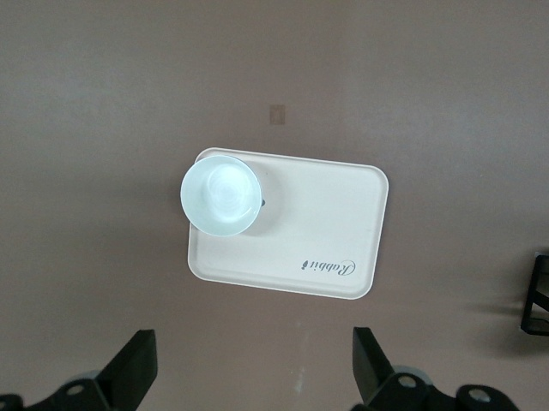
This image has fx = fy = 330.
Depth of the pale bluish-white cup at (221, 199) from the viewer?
Close to 0.526 meters.
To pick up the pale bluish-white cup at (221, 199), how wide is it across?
Looks like 0.118 meters.
